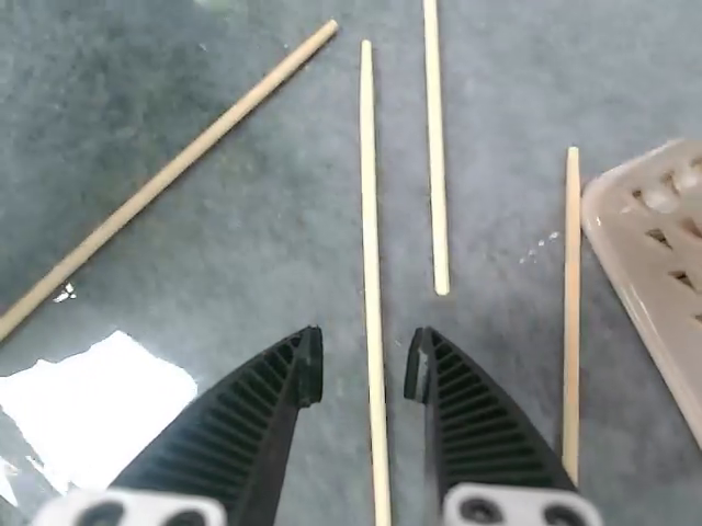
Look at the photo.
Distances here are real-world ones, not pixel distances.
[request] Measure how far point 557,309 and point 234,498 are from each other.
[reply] They're about 161 millimetres apart.
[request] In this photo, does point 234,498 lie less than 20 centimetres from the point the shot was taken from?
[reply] yes
